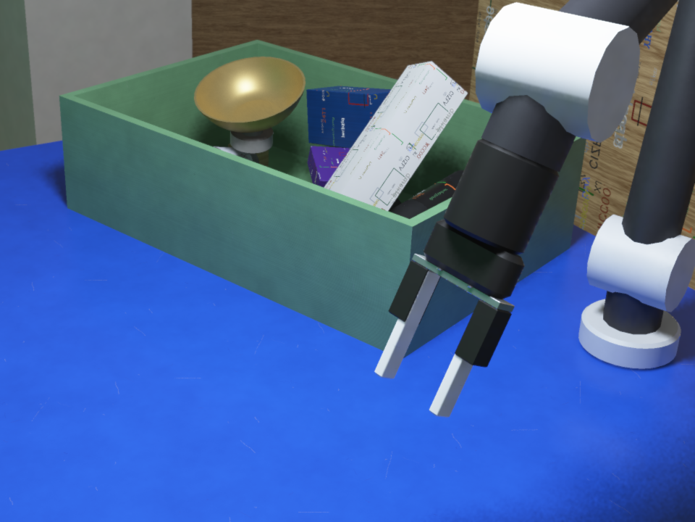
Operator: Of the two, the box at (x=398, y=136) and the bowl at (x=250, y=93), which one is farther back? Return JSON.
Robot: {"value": "bowl"}
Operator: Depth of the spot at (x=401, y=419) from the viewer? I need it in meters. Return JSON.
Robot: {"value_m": 1.21}
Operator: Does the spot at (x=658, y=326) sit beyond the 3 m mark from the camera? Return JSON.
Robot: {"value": false}
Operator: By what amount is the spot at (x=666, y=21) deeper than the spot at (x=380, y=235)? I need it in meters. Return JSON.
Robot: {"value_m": 0.61}
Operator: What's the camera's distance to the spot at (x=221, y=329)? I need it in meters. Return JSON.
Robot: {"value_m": 1.35}
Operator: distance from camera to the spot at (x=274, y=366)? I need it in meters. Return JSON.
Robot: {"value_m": 1.29}
